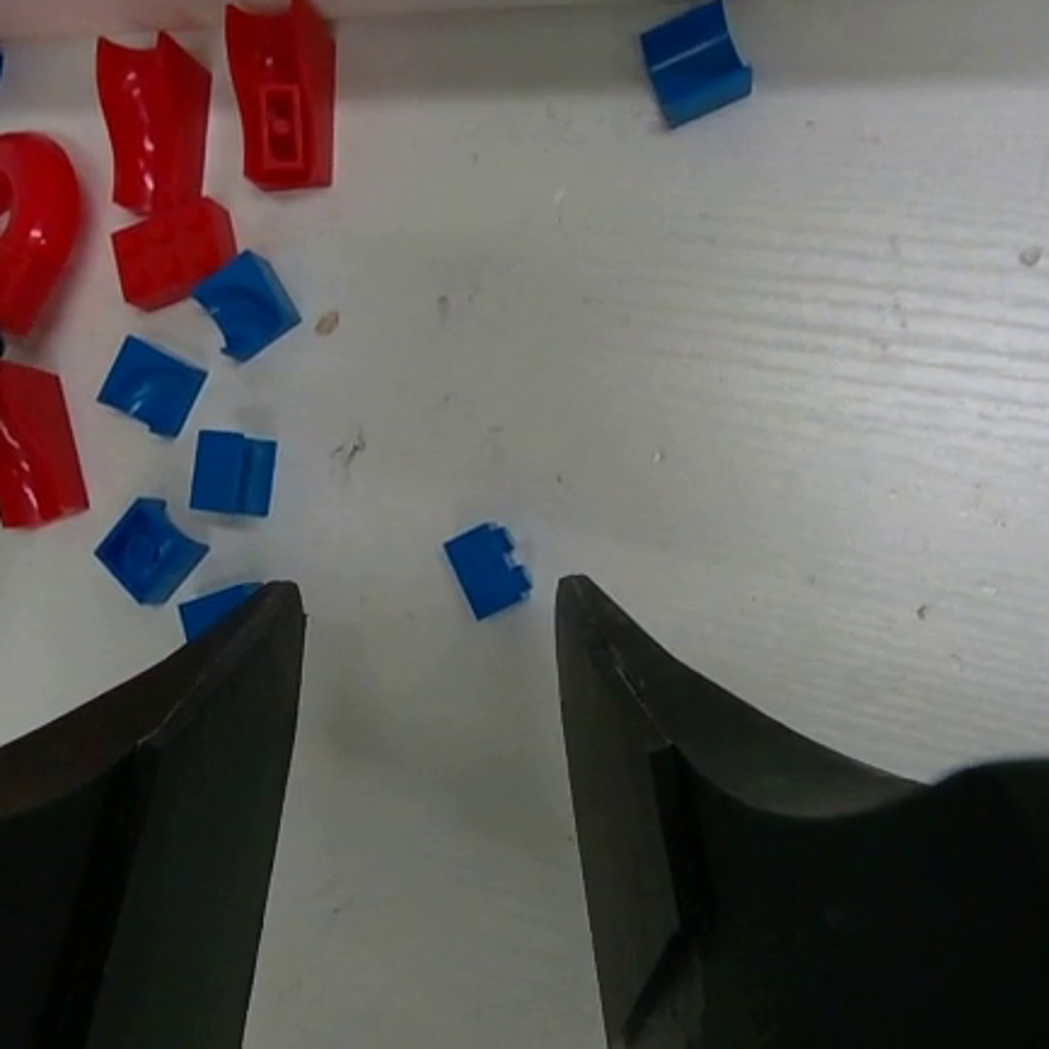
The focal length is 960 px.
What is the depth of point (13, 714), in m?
0.208
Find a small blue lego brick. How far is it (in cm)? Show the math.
Pixel: (482, 554)
Edges: (469, 529), (508, 607)
Size in the image = sqrt((508 - 469)**2 + (607 - 529)**2) = 87 px
True size ~ 1.6 cm
Depth = focal length * true size / size in the image = 960 * 1.6 / 87 = 17.7 cm
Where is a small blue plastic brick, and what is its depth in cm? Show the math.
Pixel: (702, 76)
Edges: (676, 18), (714, 109)
Size in the image = sqrt((714 - 676)**2 + (109 - 18)**2) = 99 px
True size ~ 1.8 cm
Depth = focal length * true size / size in the image = 960 * 1.8 / 99 = 17.5 cm
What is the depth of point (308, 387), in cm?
19.5
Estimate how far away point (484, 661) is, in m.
0.182
